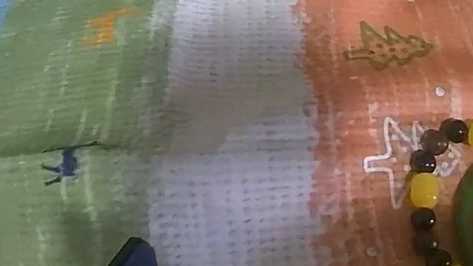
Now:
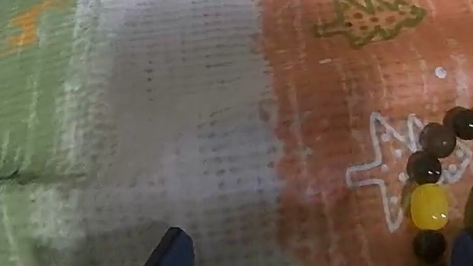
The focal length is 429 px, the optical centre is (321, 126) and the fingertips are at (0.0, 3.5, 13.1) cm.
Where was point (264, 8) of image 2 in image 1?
[306, 33]
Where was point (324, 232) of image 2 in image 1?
[344, 204]
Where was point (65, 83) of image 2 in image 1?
[142, 76]
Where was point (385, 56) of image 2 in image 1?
[399, 77]
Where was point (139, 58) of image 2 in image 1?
[205, 63]
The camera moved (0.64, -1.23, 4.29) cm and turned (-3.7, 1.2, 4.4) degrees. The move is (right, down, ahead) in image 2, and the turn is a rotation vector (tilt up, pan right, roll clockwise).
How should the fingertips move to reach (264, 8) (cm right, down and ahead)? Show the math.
Match in image 1: (306, 33)
Lens distortion: too large to triangulate
Depth ≈ 15.6 cm
Right of the camera ≈ -2.2 cm
Down from the camera ≈ -4.4 cm
Offset = (right, down, depth) - fingertips = (-2.2, -4.4, 15.6) - (0.0, 3.5, 13.1) = (-2.2, -7.9, 2.5) cm
Between the fingers? no
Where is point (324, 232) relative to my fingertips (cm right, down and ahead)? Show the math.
Match in image 1: (344, 204)
Lens distortion: small
Corrected for the turn = (344, 204) rotated by (3.7, -1.2, -4.4) degrees = (340, 174)
Shift in y = 174 - 232 = -58 px
Pixels from centre = 174 - 126 = 48 px
Depth = (focal length * move down - pixels from centre * move ahead) / shift = (429 * (-1.23) - 48 * 4.29) / (-58) = (-527.67 - 205.92) / (-58) = -733.59 / (-58) = 12.6 cm
Right of the camera = (x - centre x) * depth / focal length = (324 - 321) * 12.6 / 429 = 0.1 cm
Down from the camera = (y - centre y) * depth / focal length = (232 - 126) * 12.6 / 429 = 3.1 cm
Offset = (right, down, depth) - fingertips = (0.1, 3.1, 12.6) - (0.0, 3.5, 13.1) = (0.1, -0.4, -0.5) cm
Between the fingers? yes
